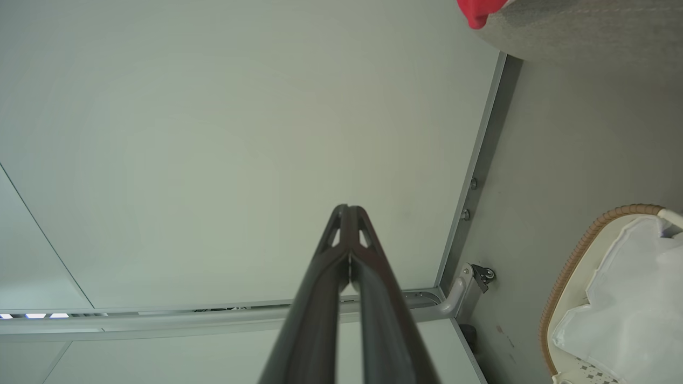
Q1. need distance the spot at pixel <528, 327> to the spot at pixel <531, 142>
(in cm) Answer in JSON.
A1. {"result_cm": 43.5}

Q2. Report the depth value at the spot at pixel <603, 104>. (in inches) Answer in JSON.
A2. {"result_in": 16.9}

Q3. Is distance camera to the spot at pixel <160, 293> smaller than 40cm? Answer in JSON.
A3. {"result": false}

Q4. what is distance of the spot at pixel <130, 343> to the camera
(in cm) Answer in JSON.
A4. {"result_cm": 69.2}

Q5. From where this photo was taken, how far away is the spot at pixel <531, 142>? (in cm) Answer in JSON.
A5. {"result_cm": 59.2}

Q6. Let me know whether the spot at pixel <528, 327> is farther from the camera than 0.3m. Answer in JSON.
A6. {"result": true}

